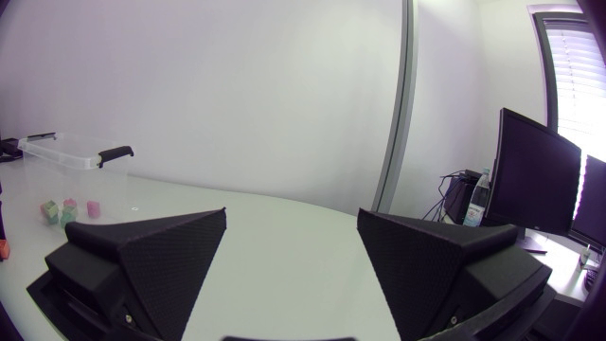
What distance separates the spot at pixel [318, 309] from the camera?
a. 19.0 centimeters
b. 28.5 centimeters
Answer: b
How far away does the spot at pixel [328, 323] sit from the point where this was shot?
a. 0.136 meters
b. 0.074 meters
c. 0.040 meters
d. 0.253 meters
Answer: d
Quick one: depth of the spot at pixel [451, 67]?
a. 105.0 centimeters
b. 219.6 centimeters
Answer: a
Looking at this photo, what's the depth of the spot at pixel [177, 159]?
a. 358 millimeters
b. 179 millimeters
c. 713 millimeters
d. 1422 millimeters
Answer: c
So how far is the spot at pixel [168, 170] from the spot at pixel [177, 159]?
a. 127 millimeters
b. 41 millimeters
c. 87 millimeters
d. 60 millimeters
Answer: d
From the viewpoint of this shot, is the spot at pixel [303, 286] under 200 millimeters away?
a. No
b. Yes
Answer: a
